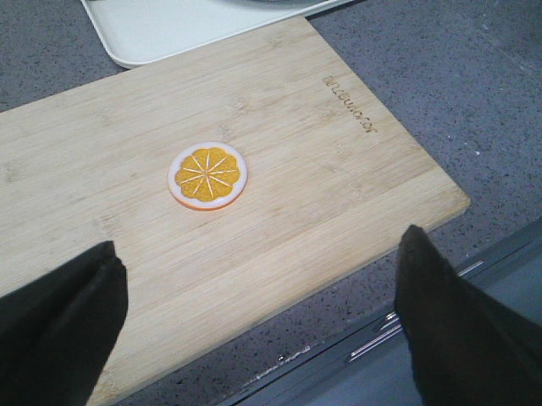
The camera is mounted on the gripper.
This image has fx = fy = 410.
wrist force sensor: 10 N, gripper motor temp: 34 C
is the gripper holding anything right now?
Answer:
No, there's nothing between the fingers.
Kindly provide the distance between pixel [372, 227] and the wooden cutting board @ [279, 152]. In cm, please. Format: JSON
Answer:
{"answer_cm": 9}
Estimate the distance from the camera to pixel [26, 330]. In cm, please. Format: JSON
Answer:
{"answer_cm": 7}
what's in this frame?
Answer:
A light wooden board on a dark speckled countertop with a round orange-slice-shaped piece lying on it, seen between two dark gripper fingers.
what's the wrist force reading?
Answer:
The wrist force reads 10 N.
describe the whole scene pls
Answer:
A pale wooden board lies at an angle on a dark speckled counter, with a flat round piece that looks like an orange slice on top of it. Part of a white tray shows at the top edge, and a blue-grey surface with a metallic strip is at the lower right. Two dark, blurry gripper fingers come into view at the bottom left and bottom right.
